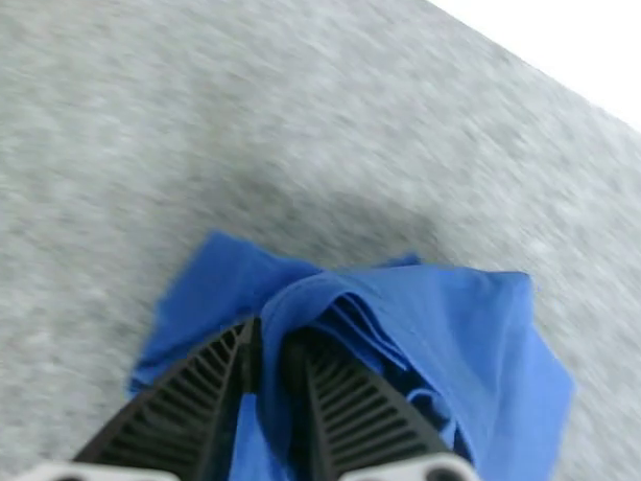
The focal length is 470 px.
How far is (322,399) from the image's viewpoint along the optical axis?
0.097 m

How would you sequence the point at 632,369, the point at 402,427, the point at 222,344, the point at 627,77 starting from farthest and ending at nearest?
the point at 627,77 > the point at 632,369 > the point at 222,344 > the point at 402,427

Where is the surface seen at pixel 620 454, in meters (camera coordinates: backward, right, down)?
(-0.225, 0.145, 0.103)

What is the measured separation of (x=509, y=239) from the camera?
0.265m

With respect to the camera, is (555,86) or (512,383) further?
(555,86)

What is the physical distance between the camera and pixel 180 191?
0.881 feet

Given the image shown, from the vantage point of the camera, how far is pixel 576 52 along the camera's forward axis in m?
0.311

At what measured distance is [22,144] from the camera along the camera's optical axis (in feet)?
0.905

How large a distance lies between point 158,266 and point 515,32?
0.276 meters

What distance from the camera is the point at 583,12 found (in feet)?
0.999

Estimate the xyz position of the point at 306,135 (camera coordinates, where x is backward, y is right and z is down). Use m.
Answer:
(-0.285, -0.009, -0.064)

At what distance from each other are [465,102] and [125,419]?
0.900 ft

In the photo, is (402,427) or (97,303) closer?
(402,427)

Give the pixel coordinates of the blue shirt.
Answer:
(456,325)

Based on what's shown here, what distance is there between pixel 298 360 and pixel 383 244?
0.155 m

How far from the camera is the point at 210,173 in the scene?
10.76 inches

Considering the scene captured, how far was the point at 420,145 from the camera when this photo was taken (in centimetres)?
28.5

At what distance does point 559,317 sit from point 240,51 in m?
0.248
